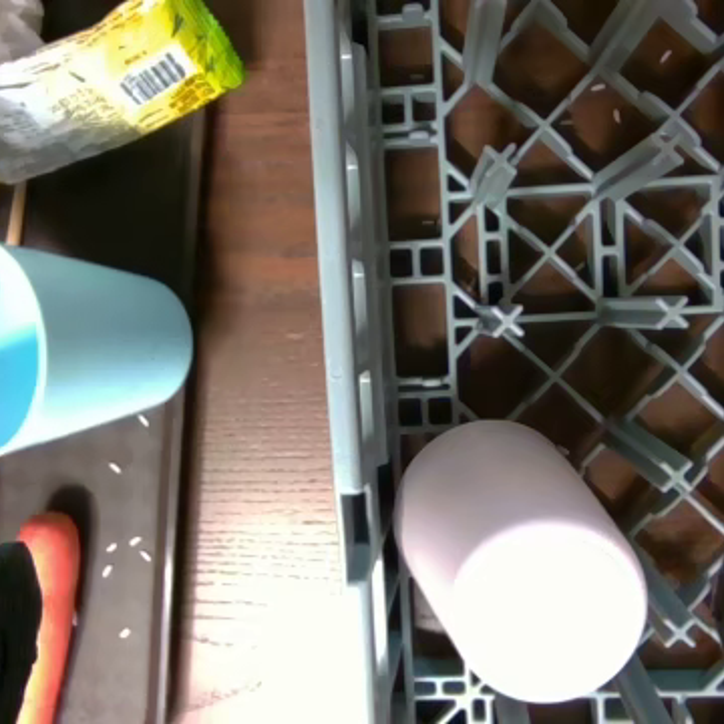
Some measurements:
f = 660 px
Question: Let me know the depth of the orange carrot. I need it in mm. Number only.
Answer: 305

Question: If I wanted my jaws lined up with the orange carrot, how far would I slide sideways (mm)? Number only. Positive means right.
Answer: -158

